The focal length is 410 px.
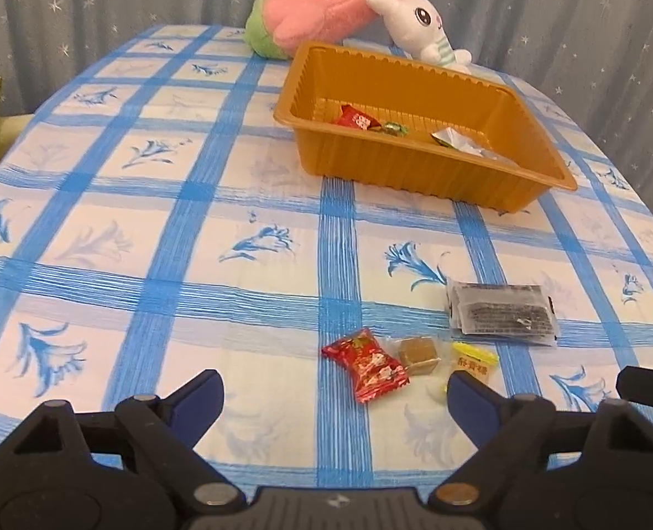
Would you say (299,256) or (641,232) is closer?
(299,256)

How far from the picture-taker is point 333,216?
323mm

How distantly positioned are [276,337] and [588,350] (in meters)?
0.232

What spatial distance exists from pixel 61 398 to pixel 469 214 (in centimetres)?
34.7

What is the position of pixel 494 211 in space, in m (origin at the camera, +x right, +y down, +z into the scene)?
(0.159, -0.051, 0.369)

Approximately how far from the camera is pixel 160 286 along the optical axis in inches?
9.84

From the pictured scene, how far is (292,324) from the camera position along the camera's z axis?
0.247 meters

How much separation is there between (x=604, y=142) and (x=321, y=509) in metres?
1.276

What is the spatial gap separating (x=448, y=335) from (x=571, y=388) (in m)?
0.100

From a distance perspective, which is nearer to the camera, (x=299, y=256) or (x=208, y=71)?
(x=299, y=256)

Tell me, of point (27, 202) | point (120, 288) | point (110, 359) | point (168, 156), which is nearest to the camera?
point (110, 359)

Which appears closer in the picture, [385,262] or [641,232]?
[385,262]

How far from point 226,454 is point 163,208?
0.196m

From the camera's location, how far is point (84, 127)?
36.5 cm

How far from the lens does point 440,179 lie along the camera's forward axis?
343 mm

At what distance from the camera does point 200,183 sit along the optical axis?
0.328 meters

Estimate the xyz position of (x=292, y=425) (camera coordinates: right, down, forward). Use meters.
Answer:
(-0.018, 0.083, 0.202)

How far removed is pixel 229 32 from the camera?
0.652m

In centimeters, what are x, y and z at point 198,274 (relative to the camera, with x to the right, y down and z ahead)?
(-8.4, 0.6, 26.2)

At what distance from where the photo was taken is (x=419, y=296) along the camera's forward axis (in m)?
0.280

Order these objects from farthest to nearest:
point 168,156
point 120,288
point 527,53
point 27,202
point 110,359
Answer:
point 527,53, point 168,156, point 27,202, point 120,288, point 110,359

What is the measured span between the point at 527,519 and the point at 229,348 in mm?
200

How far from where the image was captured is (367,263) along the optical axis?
293 millimetres
